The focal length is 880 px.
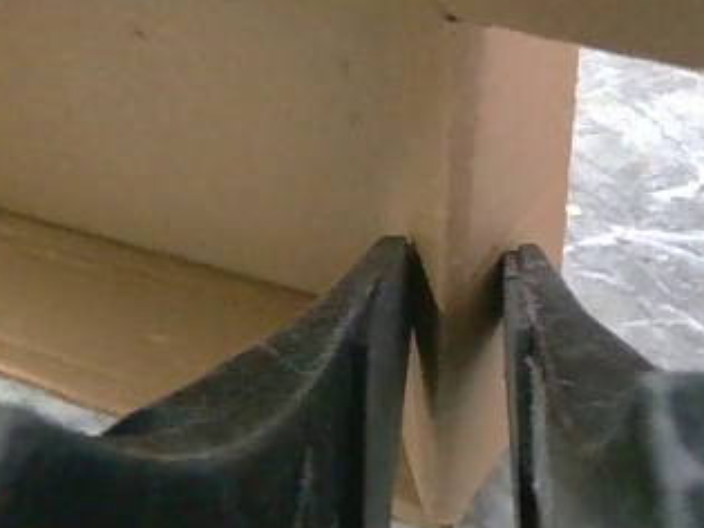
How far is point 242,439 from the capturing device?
0.236 feet

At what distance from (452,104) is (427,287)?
3.2cm

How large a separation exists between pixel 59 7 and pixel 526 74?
11.4cm

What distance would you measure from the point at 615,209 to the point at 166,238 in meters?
0.11

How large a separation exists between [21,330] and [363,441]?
0.14 m

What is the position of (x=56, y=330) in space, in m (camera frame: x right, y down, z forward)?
(-0.066, 0.014, 0.217)

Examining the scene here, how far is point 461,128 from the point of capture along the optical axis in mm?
117

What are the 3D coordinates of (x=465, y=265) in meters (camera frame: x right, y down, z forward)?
(0.017, 0.000, 0.132)

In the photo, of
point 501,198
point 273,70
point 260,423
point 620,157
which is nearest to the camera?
point 260,423

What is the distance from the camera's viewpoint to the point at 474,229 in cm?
12.9

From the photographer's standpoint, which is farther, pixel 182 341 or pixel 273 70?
pixel 182 341

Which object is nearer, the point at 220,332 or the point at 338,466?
the point at 338,466

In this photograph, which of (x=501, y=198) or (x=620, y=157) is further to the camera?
(x=620, y=157)

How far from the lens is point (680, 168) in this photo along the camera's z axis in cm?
22.2

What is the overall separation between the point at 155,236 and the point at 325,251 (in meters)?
0.05

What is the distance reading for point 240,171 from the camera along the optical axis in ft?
0.63

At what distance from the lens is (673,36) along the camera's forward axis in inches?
3.12

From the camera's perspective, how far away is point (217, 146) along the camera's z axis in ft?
0.63

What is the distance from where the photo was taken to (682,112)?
9.08 inches

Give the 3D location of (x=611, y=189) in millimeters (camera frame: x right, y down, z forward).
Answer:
(68, -19, 225)

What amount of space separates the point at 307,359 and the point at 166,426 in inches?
0.80

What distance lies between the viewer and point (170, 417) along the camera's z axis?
82mm

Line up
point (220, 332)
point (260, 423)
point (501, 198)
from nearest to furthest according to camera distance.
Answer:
point (260, 423), point (501, 198), point (220, 332)
